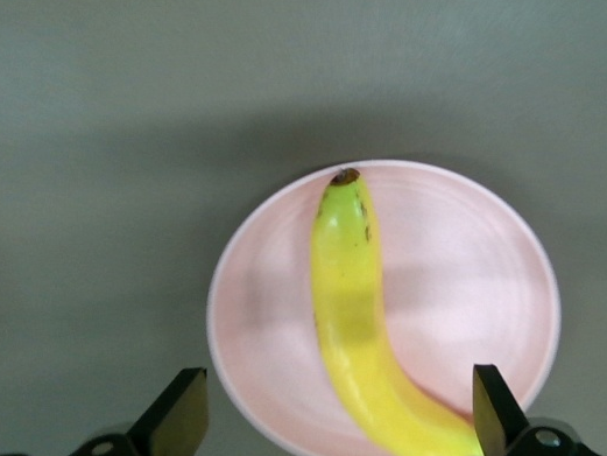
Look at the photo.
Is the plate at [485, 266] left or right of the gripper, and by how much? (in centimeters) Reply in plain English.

7.8 cm to the right, approximately.

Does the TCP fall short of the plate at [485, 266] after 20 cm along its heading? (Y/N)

N

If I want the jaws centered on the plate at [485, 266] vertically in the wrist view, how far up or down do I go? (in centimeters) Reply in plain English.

Approximately 1.6 cm up.

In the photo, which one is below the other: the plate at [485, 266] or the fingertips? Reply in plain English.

In the photo, the fingertips are below the plate at [485, 266].

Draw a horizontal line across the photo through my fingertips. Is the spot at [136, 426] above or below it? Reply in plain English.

In the photo, the spot at [136, 426] is below the fingertips.

